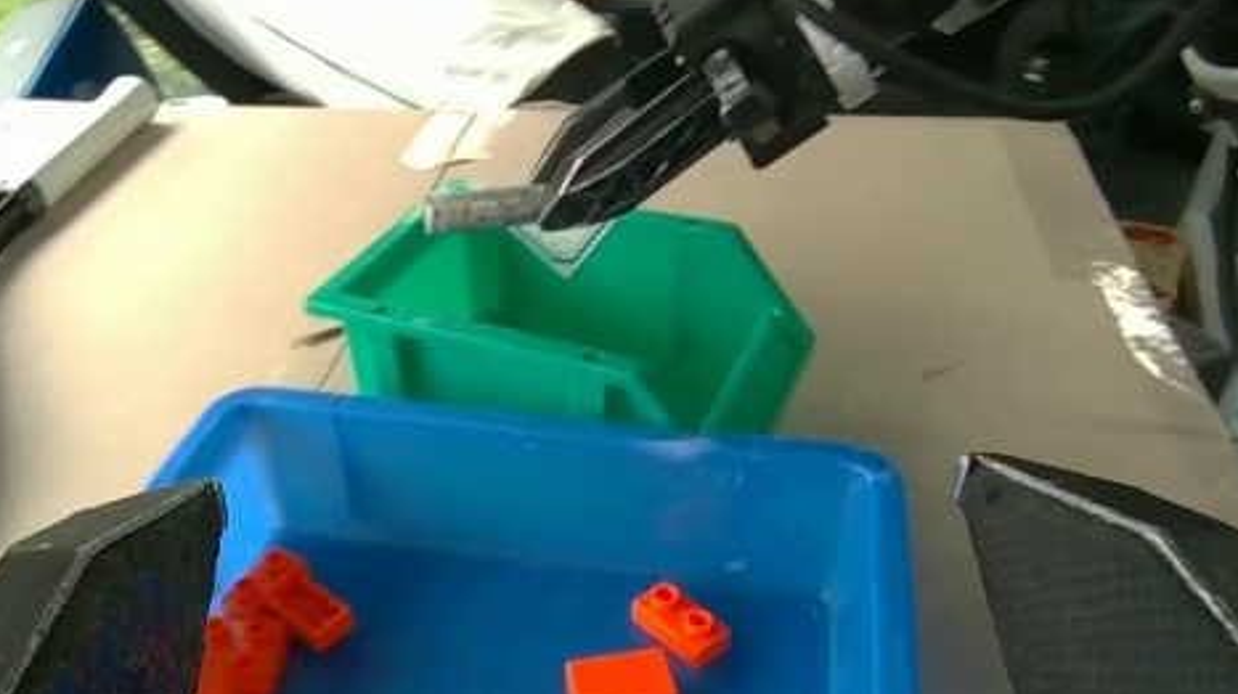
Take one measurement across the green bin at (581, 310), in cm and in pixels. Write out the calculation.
True size ≈ 18.9 cm
Edges: (324, 283), (811, 335)
Size in pixels = √((811 - 324)² + (335 - 283)²) = 490 px
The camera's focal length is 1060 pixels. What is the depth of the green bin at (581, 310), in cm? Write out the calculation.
Depth = focal length · true size / size in pixels = 1060 · 18.9 / 490 = 40.9 cm
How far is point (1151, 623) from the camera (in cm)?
7.0
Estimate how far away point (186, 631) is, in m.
0.090
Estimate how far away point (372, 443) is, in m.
0.360
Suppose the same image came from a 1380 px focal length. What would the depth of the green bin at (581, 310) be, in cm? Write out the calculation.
Depth = focal length · true size / size in pixels = 1380 · 18.9 / 490 = 53.2 cm
